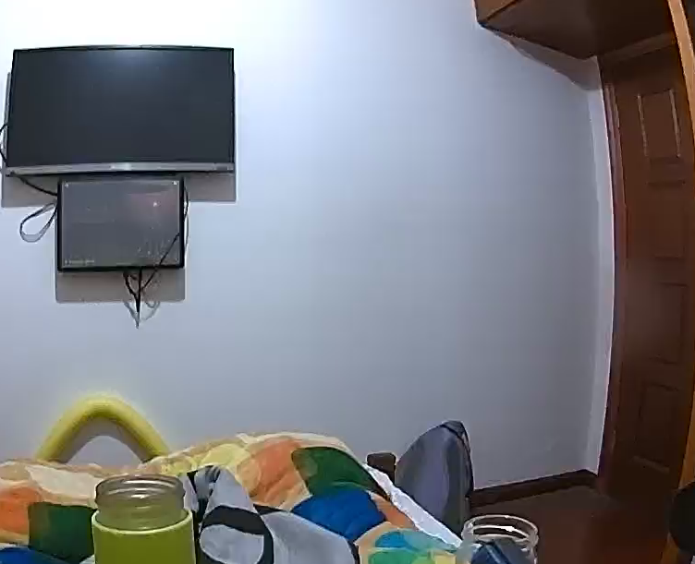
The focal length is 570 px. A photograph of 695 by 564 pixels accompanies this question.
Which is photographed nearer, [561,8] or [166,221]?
[166,221]

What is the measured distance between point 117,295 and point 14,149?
1.934ft

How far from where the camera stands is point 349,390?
2.011m

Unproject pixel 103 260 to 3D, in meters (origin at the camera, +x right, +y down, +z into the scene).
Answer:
(-0.733, -0.081, 1.625)

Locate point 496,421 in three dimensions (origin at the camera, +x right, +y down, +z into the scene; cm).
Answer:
(63.8, 55.6, 227.9)

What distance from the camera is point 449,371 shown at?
217.8 cm

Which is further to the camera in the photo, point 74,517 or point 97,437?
point 97,437

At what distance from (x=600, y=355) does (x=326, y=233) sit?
1.460m

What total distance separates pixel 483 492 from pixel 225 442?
149.8 centimetres

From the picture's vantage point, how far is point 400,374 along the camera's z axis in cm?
209.0

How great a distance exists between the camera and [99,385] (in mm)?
1673

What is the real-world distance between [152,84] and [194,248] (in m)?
0.565

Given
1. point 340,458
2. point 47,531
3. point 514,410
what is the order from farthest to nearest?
point 514,410, point 340,458, point 47,531

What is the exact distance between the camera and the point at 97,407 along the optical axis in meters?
1.643

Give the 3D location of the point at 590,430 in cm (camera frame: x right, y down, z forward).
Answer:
(120.1, 65.7, 251.9)

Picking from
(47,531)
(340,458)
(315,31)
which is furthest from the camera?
(315,31)

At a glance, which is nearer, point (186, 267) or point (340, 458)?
point (340, 458)

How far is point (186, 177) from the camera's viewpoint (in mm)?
1790

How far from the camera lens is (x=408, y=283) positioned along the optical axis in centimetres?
210.3

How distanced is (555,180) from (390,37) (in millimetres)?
942

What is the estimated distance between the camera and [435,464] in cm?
188.5

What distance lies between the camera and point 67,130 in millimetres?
1583

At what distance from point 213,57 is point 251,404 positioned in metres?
1.185
